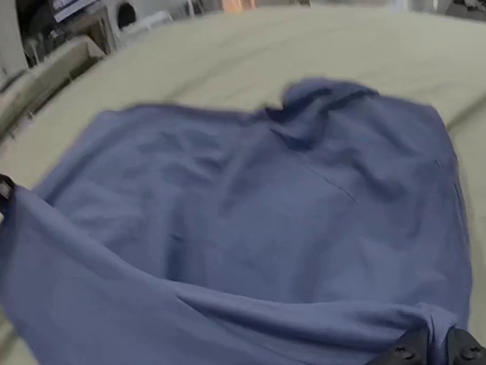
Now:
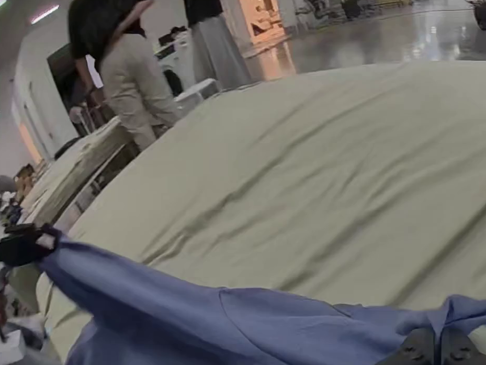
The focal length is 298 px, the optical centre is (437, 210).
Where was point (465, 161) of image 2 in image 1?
[406, 97]
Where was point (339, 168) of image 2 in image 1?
[261, 92]
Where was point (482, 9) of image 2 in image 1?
out of view
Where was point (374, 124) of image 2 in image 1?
[313, 54]
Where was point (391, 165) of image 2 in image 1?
hidden
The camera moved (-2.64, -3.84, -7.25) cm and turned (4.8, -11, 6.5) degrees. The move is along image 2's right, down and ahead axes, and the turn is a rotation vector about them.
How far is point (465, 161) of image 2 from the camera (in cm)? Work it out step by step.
Match in image 1: (406, 97)
Lens distortion: too large to triangulate
Depth ≈ 45.6 cm
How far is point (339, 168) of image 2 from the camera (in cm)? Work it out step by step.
Match in image 1: (261, 92)
Lens distortion: too large to triangulate
Depth ≈ 47.4 cm
